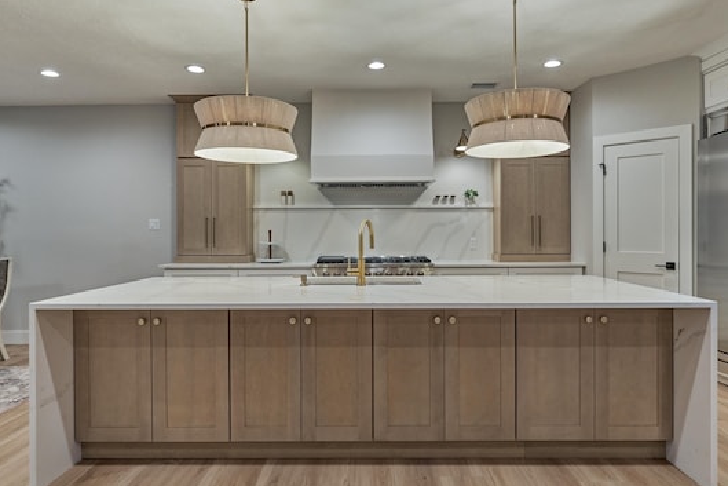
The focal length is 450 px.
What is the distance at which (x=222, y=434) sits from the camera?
221 cm

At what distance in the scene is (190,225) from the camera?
15.3 ft

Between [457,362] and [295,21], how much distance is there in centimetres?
239

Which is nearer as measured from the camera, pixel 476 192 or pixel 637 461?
pixel 637 461

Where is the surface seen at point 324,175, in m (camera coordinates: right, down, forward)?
(-0.38, -0.64, 4.31)

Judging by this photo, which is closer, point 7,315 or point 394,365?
point 394,365

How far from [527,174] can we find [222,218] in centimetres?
314

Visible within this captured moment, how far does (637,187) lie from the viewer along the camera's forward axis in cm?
384

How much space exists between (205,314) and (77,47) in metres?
2.58

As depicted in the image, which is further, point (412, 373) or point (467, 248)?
point (467, 248)

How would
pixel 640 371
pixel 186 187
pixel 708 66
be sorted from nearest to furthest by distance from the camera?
pixel 640 371, pixel 708 66, pixel 186 187

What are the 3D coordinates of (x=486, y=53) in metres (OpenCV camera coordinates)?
(0.96, -1.49, 3.51)

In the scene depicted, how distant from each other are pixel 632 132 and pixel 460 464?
3199 millimetres

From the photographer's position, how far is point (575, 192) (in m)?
4.43

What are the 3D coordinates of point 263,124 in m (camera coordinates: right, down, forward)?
(-0.48, -0.57, 2.19)

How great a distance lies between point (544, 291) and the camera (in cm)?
227

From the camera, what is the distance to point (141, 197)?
496 centimetres

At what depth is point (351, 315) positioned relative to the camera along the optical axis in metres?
2.19

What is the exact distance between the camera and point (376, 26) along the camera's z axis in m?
3.07

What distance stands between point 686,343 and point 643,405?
359 millimetres

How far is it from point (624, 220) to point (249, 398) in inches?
136

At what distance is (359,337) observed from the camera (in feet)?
7.17

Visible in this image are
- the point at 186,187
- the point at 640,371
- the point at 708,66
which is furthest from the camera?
the point at 186,187
